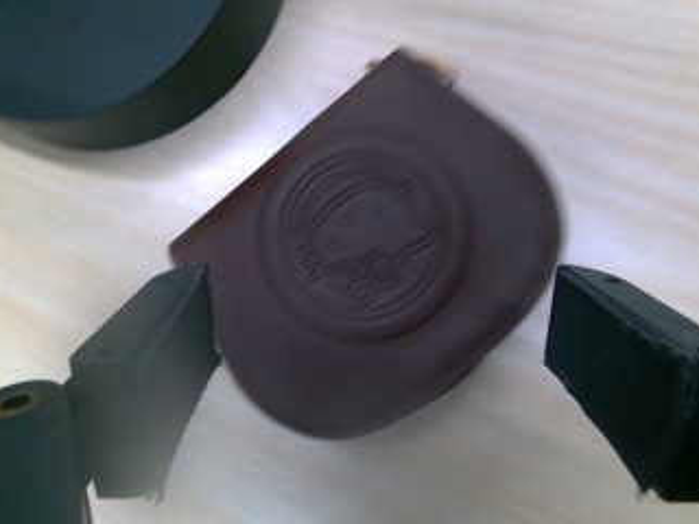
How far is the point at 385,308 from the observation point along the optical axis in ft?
0.44

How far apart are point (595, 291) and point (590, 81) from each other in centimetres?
10.6

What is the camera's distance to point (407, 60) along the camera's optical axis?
14.0 cm

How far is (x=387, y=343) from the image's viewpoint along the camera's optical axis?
0.439ft

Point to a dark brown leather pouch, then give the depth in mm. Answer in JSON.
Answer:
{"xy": [378, 245], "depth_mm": 136}

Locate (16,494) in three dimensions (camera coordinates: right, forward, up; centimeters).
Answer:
(-3.4, 4.7, -2.3)

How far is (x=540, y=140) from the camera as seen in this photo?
0.16 m

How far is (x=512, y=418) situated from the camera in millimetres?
150

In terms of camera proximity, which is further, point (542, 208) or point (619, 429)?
point (542, 208)

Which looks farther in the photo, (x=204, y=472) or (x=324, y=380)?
(x=204, y=472)

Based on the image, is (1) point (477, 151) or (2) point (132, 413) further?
(1) point (477, 151)

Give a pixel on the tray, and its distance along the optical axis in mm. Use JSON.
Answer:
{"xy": [62, 66], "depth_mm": 193}

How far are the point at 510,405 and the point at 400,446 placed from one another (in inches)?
1.47

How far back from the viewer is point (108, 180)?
184 millimetres

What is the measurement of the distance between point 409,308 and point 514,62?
0.10 metres

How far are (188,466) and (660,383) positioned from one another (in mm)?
150

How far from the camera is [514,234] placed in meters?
0.13

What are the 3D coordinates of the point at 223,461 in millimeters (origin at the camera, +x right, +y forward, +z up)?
(-44, 163, -69)

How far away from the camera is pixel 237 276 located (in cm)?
14.2
